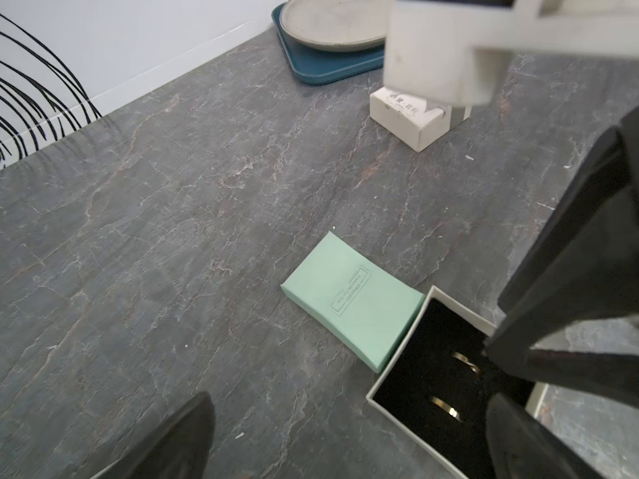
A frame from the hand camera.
Prompt: will need to grip the mint-green rectangular cardboard lid, how wide is it
(in inches) Just the number.
Response: 1.9

Prompt: how long is the mint-green rectangular cardboard lid actually, not in the image
(in inches) Just the number.
Response: 3.1

Prompt: Does the mint-green rectangular cardboard lid or the blue tray sit farther from the camera?
Response: blue tray

Prompt: How far does the camera sit from the round grey plate, in inches? Just the number.
Response: 15.9

